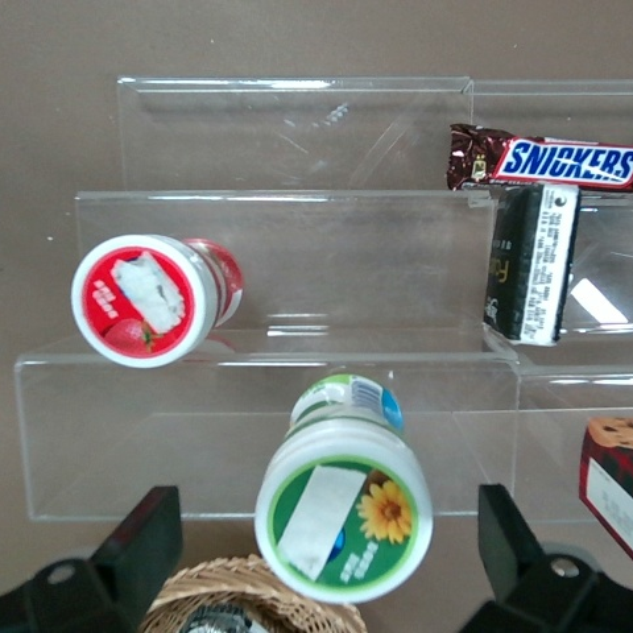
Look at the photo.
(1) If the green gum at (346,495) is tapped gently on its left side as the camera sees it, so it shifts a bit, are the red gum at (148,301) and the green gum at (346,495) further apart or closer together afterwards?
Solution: further apart
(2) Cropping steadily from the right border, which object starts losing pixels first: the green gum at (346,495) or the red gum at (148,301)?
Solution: the green gum
